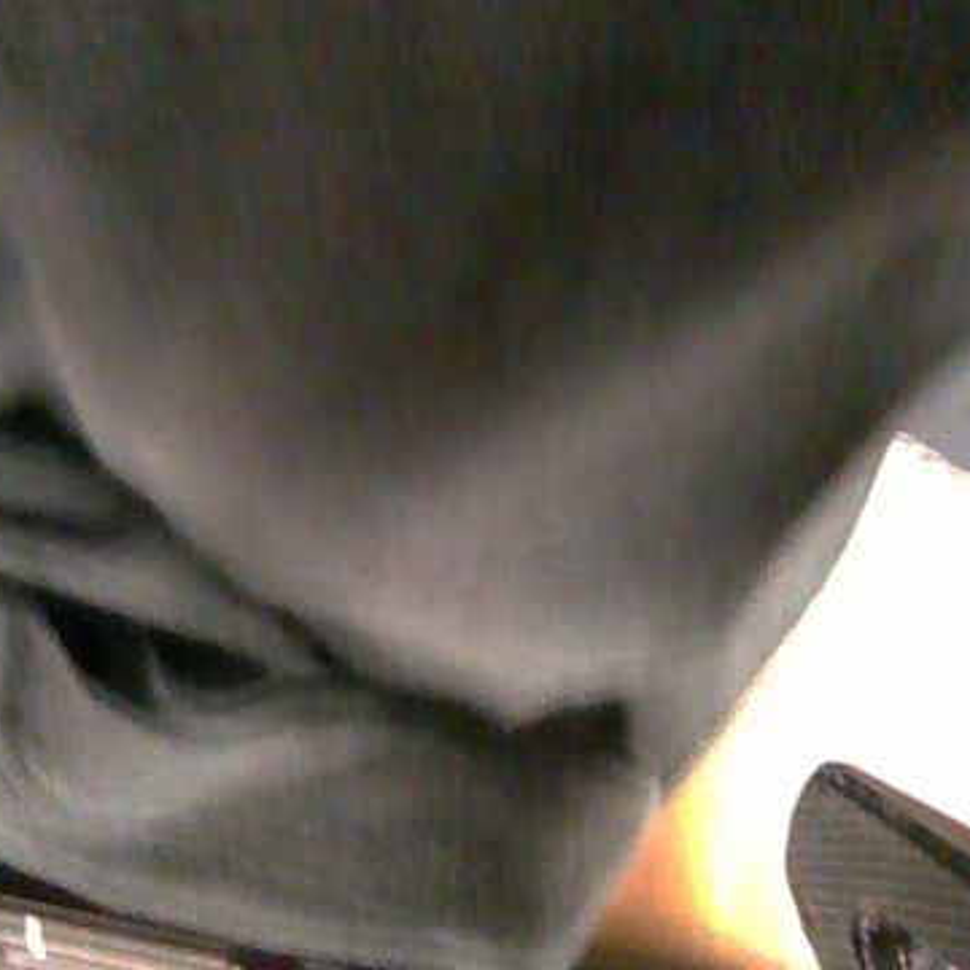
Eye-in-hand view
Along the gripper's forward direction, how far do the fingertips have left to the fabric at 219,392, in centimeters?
about 4cm
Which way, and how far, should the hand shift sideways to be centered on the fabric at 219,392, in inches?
1in left
